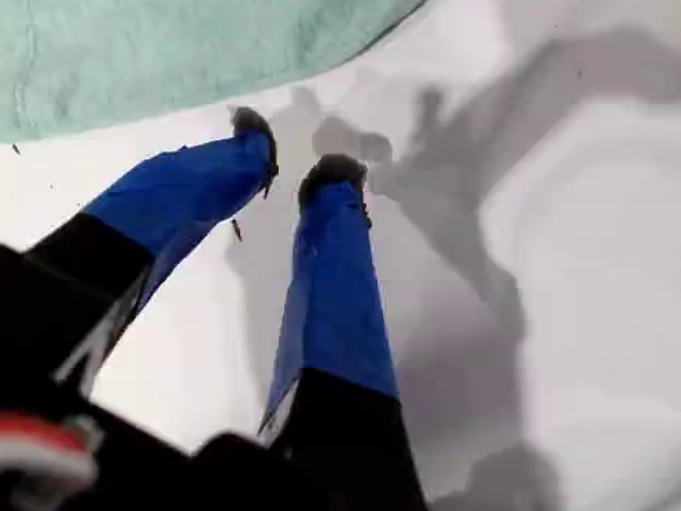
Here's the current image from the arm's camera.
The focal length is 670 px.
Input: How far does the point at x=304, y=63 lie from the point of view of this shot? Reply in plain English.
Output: The point at x=304, y=63 appears at a camera distance of 172 mm.
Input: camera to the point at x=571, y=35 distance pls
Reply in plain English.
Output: In this image, the depth of the point at x=571, y=35 is roughly 146 mm.
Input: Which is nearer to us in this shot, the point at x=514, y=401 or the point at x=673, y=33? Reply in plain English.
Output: Looking at the point at x=514, y=401 and the point at x=673, y=33, what sits nearer the lens is the point at x=673, y=33.
